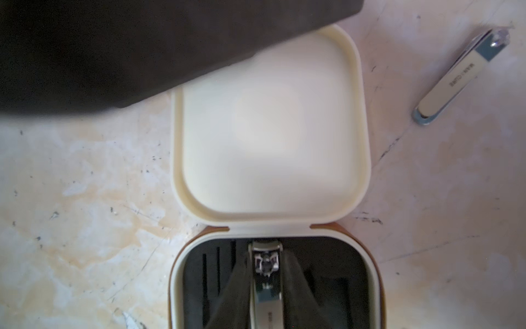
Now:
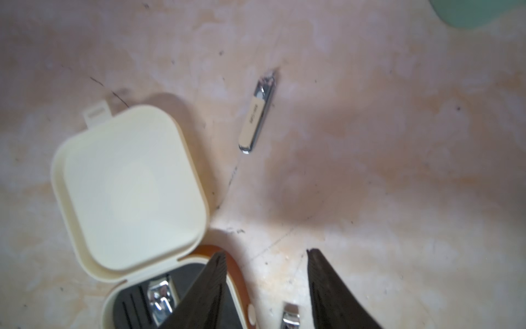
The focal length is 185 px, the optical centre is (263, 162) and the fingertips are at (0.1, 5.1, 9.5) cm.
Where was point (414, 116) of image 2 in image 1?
out of view
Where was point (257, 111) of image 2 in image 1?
[469, 72]
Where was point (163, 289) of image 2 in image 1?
[274, 257]
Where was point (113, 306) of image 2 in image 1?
[190, 255]
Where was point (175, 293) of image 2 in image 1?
[287, 266]
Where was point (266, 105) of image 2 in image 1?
[482, 69]
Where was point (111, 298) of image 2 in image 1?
[197, 245]
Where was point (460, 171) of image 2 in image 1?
out of view
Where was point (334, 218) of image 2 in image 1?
[507, 248]
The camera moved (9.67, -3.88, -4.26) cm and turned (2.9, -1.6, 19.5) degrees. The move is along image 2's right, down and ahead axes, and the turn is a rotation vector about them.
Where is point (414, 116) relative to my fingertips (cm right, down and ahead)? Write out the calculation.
Same point in image 1: out of view, so can't triangulate
Depth by eye ≈ 14.2 cm
Right of the camera ≈ 11.6 cm
Down from the camera ≈ -3.3 cm
Offset = (right, down, depth) - fingertips = (11.6, -3.3, 14.2) - (0.1, 5.1, 9.5) = (11.5, -8.4, 4.7) cm
Between the fingers? no
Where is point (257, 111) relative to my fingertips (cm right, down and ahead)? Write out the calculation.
Same point in image 1: (469, 72)
Lens distortion: small
With the camera's turn undone = (469, 72) rotated by (-2.9, 1.6, -19.5) degrees = (433, 17)
Parallax in x = 433 - 257 = 176 px
Pixels from centre = 433 - 263 = 170 px
Depth = (focal length × move right - pixels from centre × move ahead) / parallax = (185 × 9.67 - 170 × (-4.26)) / 176 = (1788.95 - (-724.2)) / 176 = 2513.15 / 176 = 14.3 cm
Right of the camera ≈ -0.4 cm
Down from the camera ≈ -3.7 cm
Offset = (right, down, depth) - fingertips = (-0.4, -3.7, 14.3) - (0.1, 5.1, 9.5) = (-0.5, -8.8, 4.8) cm
Between the fingers? no
